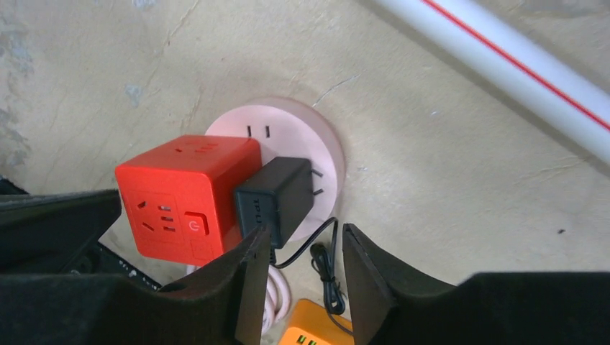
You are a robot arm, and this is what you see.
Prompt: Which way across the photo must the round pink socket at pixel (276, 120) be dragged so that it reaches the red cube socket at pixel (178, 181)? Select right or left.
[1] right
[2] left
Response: 2

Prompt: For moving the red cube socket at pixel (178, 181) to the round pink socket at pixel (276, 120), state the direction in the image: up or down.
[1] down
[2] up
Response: 2

